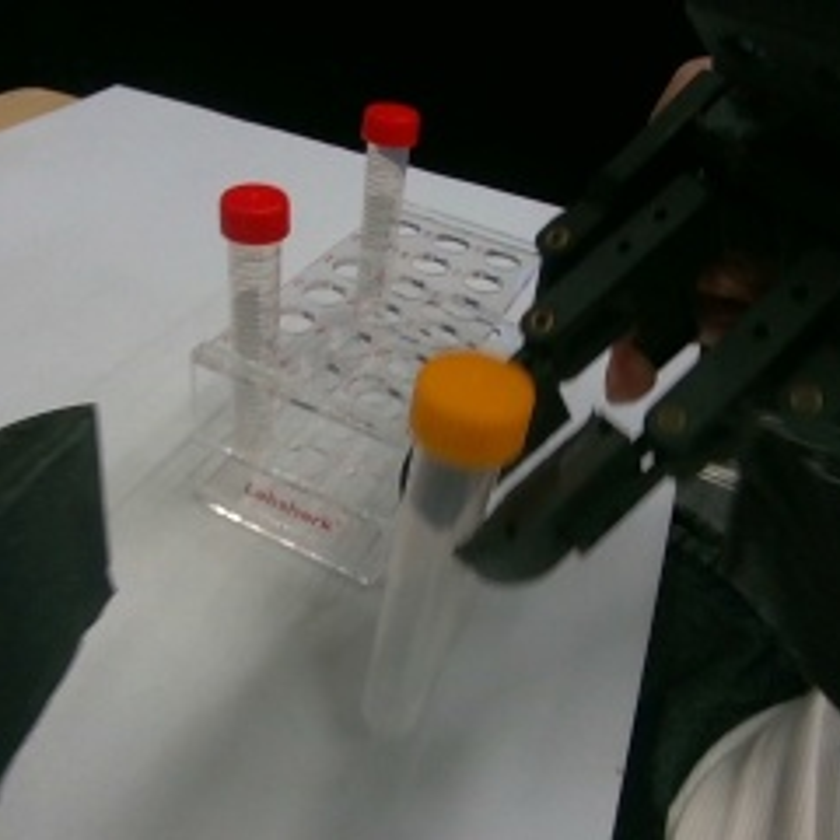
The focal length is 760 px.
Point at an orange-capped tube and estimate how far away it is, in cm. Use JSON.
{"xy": [474, 390], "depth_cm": 13.3}
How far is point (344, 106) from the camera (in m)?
1.038
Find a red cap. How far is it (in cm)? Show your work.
Location: (257, 201)
Edges: (222, 213), (288, 213)
Size in pixels = 288 − 222 = 66 px
Actual size ≈ 1.9 cm
Depth = focal length × actual size ÷ size in pixels = 760 × 1.9 ÷ 66 = 21.9 cm
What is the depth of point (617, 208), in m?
0.172
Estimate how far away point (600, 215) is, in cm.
17.2
